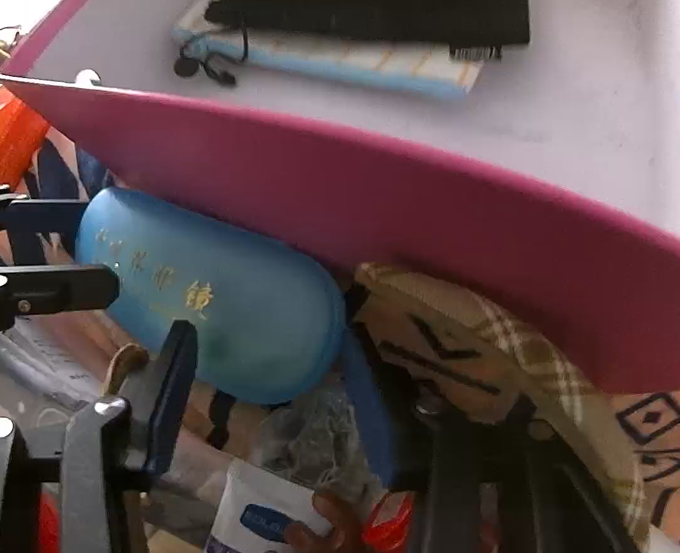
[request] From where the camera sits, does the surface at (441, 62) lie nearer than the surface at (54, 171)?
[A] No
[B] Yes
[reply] B
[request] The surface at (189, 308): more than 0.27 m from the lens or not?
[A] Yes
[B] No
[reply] B
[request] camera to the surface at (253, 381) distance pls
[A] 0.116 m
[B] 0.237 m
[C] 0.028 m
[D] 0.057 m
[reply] A
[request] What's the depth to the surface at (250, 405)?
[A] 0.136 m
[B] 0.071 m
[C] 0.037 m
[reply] A
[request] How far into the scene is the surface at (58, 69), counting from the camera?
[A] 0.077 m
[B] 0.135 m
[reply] B
